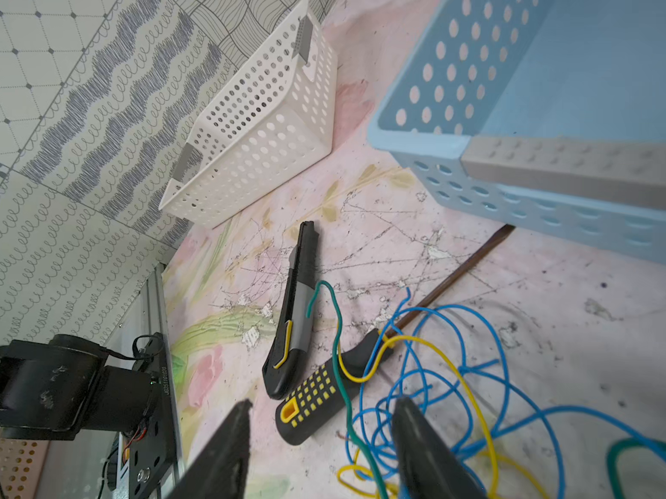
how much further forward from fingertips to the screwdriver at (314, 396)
6.2 centimetres
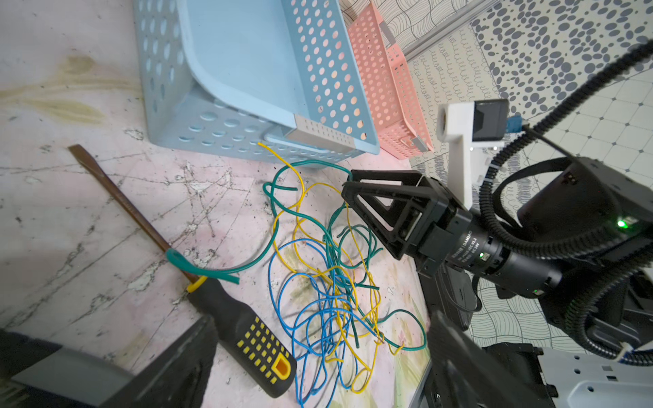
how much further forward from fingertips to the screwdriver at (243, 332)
3.1 centimetres
